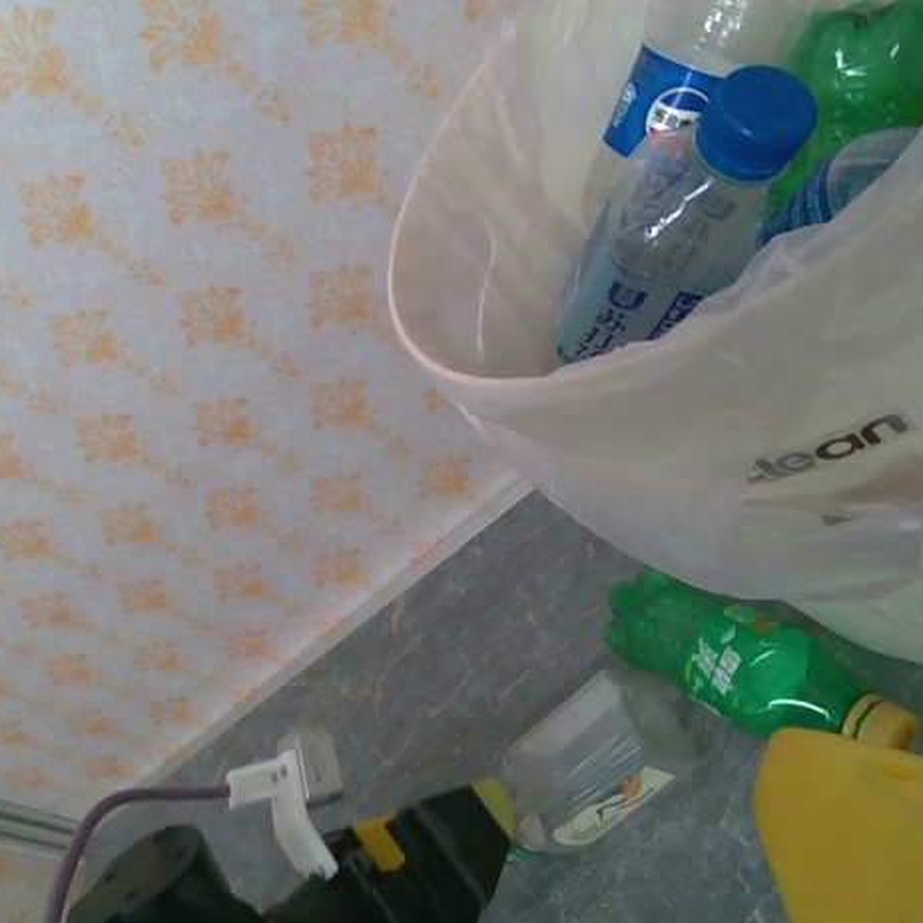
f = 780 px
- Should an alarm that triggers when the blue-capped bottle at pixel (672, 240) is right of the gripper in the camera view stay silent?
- no
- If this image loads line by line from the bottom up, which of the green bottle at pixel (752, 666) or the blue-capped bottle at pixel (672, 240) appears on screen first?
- the green bottle
